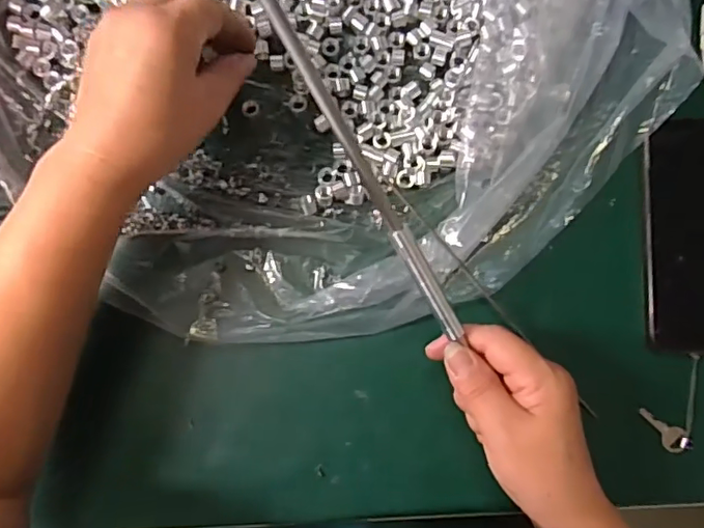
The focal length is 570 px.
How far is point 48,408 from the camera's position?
1.069 ft

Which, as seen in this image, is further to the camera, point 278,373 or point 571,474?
point 278,373

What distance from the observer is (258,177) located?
40.4 centimetres

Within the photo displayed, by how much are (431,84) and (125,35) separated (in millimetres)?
189

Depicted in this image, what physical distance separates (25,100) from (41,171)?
0.11 m

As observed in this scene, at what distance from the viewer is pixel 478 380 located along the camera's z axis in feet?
1.04

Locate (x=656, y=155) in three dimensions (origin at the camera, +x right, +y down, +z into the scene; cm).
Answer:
(20.8, -7.2, 38.2)

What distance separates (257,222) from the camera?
39.2 cm

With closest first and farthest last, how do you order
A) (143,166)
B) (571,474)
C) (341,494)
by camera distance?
(571,474) < (143,166) < (341,494)

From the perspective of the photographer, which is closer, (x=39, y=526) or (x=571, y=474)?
(x=571, y=474)

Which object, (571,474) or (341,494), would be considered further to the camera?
(341,494)

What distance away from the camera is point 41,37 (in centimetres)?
41.3

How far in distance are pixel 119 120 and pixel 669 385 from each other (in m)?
0.38

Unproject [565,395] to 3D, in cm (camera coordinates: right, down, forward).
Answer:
(11.9, 7.4, 30.5)

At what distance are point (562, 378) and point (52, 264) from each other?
279 millimetres

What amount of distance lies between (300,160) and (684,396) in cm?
30.9

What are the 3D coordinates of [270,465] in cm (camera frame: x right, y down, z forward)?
(-5.3, 13.6, 37.9)

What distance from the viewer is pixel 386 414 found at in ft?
1.24

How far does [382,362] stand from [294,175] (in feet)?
0.46

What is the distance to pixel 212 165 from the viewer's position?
1.322 feet

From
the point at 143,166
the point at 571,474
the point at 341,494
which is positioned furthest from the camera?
the point at 341,494

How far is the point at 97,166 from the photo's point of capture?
1.027 ft

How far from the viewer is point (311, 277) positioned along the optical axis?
1.288 feet
